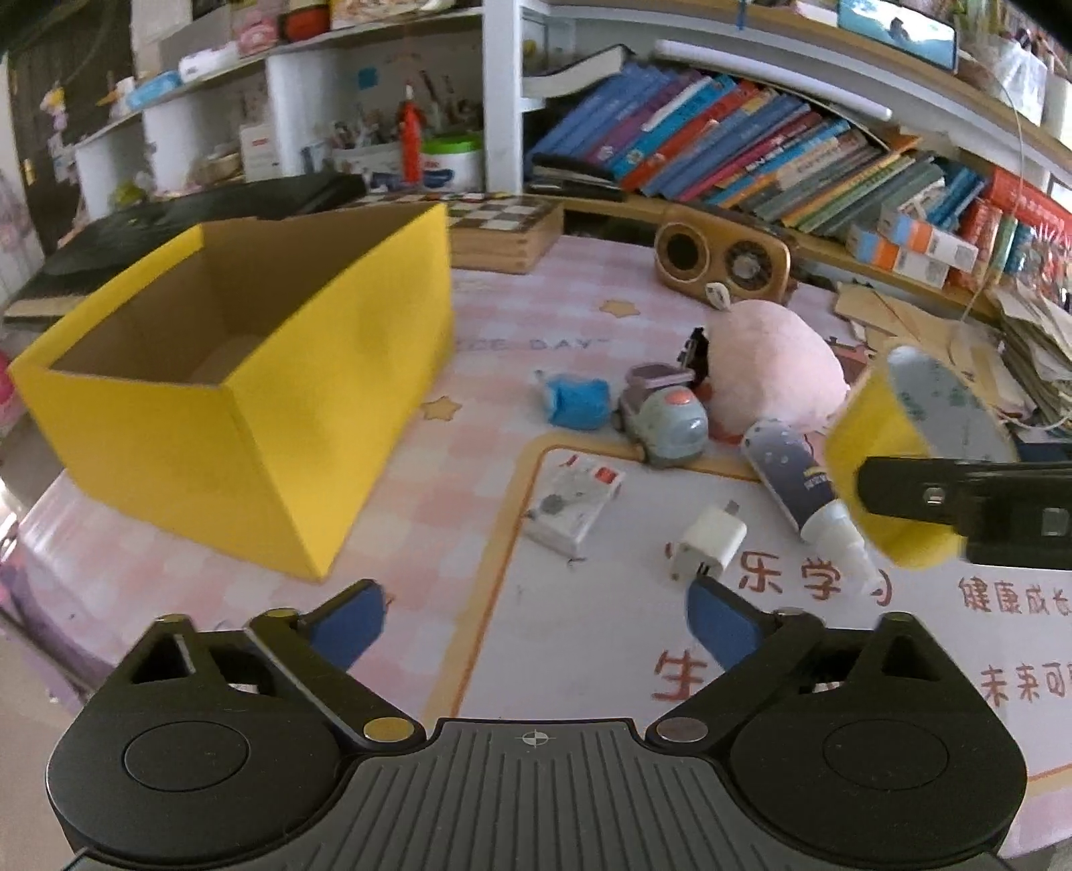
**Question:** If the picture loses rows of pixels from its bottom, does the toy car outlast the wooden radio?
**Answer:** No

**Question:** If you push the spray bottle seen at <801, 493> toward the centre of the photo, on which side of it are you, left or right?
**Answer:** Right

